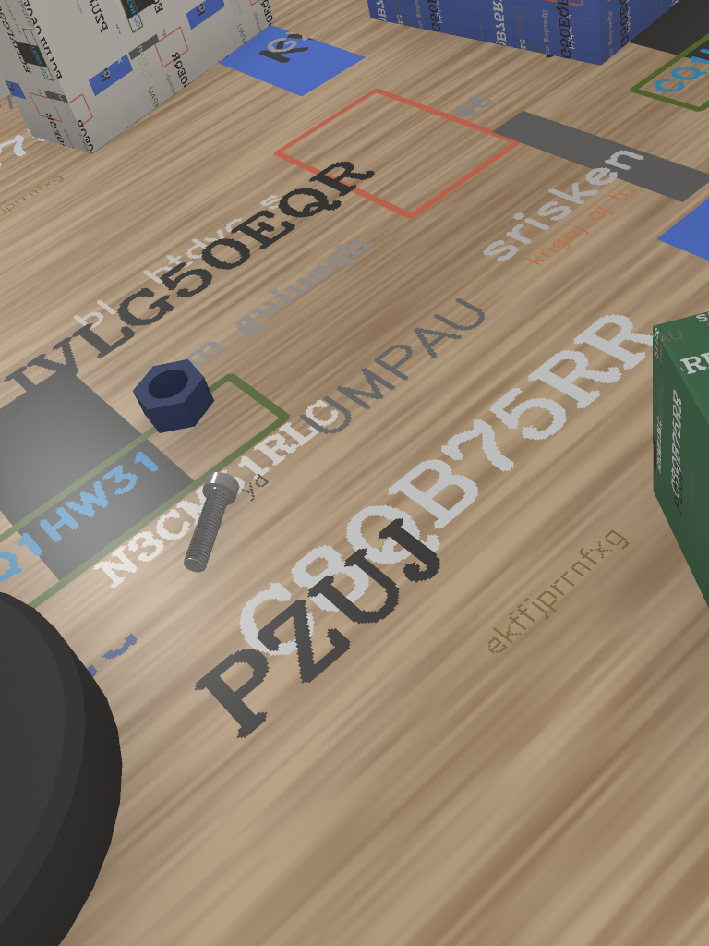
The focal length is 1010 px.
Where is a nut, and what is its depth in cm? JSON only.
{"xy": [178, 406], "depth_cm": 39.2}
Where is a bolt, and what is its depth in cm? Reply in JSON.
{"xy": [210, 518], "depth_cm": 35.3}
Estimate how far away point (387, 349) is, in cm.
40.7
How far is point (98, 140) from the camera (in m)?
0.574
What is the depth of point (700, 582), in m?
0.300
